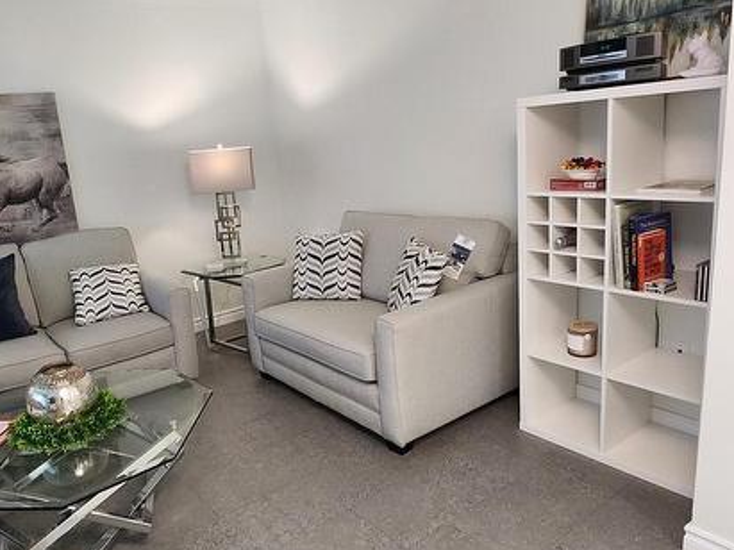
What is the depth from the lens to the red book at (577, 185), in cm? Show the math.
Opposite edges: (549, 184), (605, 185)
True size across the line of sight: about 20.7 cm
Apparent size = sqrt((605 - 549)^2 + (185 - 184)^2) = 56 px
Focal length: about 590 px
Depth = focal length * true size / apparent size = 590 * 20.7 / 56 = 218.1 cm
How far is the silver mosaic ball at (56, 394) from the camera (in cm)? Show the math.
Opposite edges: (26, 390), (96, 390)
True size across the line of sight: about 23.5 cm
Apparent size = 96 - 26 = 70 px
Depth = focal length * true size / apparent size = 590 * 23.5 / 70 = 198.1 cm
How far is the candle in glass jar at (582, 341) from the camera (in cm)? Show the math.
Opposite edges: (582, 319), (582, 357)
True size across the line of sight: about 15.3 cm
Apparent size = 357 - 319 = 38 px
Depth = focal length * true size / apparent size = 590 * 15.3 / 38 = 237.6 cm
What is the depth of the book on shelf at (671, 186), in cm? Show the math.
Opposite edges: (639, 188), (714, 190)
True size across the line of sight: about 25.2 cm
Apparent size = sqrt((714 - 639)^2 + (190 - 188)^2) = 75 px
Depth = focal length * true size / apparent size = 590 * 25.2 / 75 = 198.2 cm
